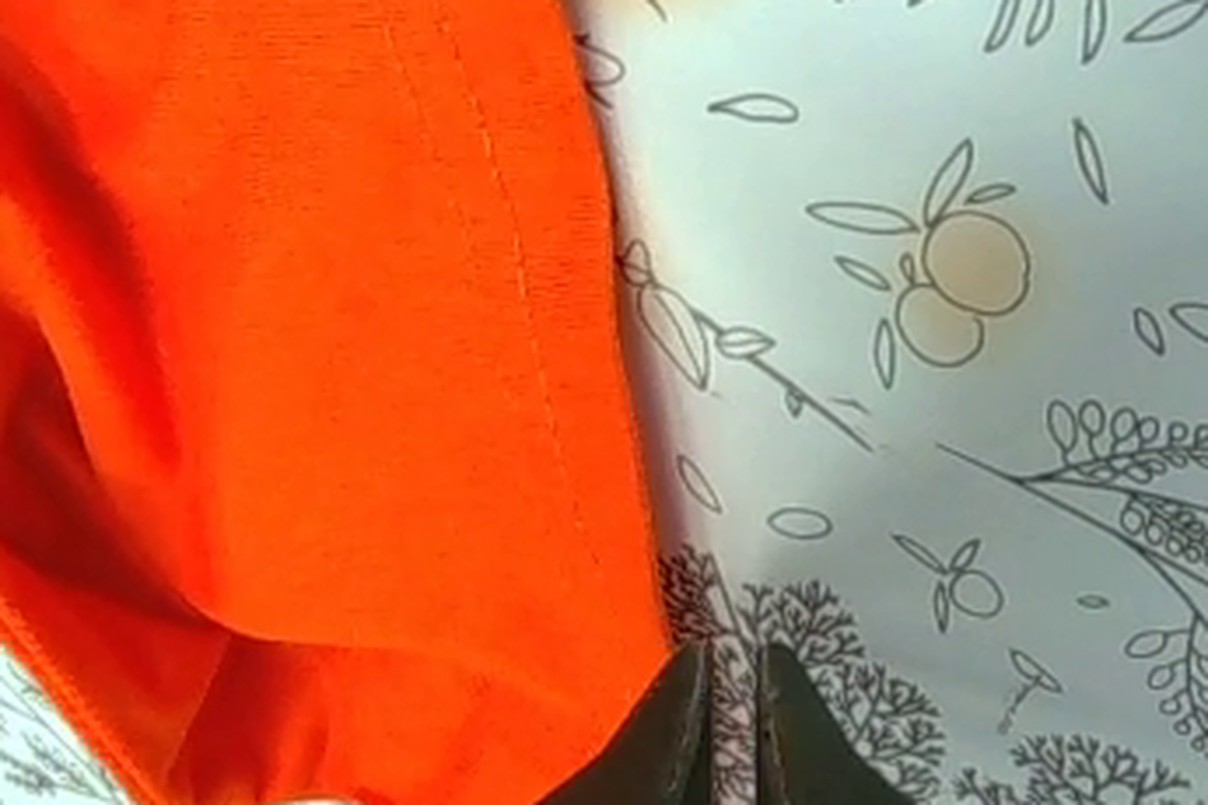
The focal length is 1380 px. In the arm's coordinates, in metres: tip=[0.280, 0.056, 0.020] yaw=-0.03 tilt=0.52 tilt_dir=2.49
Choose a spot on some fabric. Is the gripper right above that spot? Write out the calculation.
Fabric: pixel (99, 78)
Spot straight below the gripper: (770, 617)
Offset right in the image ≈ -0.078 m
Offset up in the image ≈ 0.054 m
Image right, in the arm's axes = (cos(yaw), sin(yaw)) = (cos(-0.03), sin(-0.03)) = (1.000, -0.030)
Image up, in the arm's axes = (-sin(yaw), cos(yaw)) = (0.030, 1.000)
Move = offset right × image right + offset up × image up = -0.078 × (1.000, -0.030) + 0.054 × (0.030, 1.000) = (-0.076, 0.056) m
Goal = tip + move = (0.280, 0.056) + (-0.076, 0.056) = (0.204, 0.112) m
Length of the move = √((-0.076)² + 0.056²) = 0.094 m
Lined up (within 0.02 m)? 0.094 ≥ 0.02, so no
